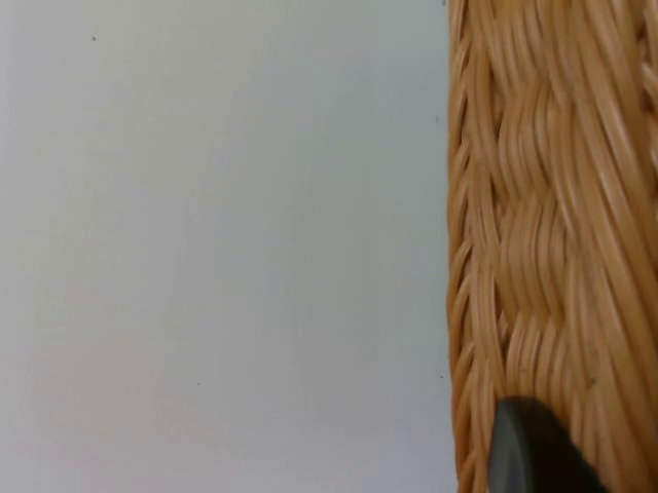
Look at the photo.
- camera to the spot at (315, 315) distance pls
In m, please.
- 0.265 m.
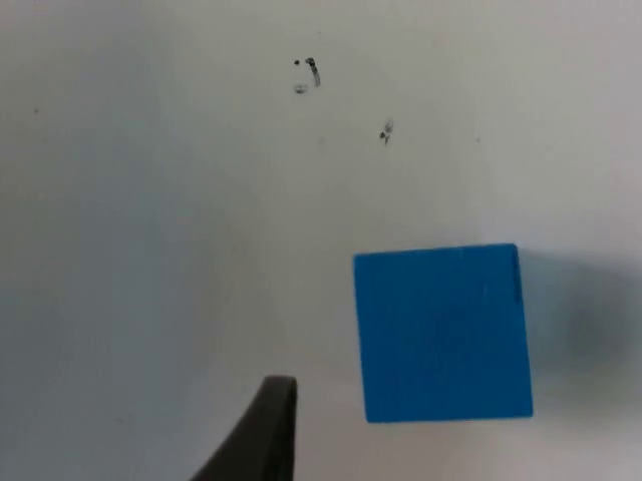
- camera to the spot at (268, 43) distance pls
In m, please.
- 0.242 m.
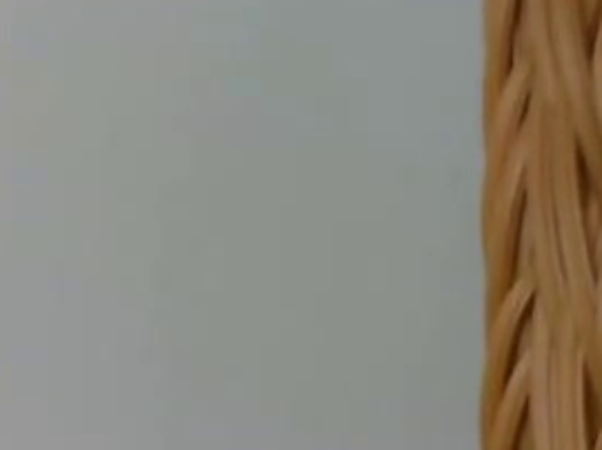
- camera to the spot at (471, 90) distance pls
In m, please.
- 0.304 m.
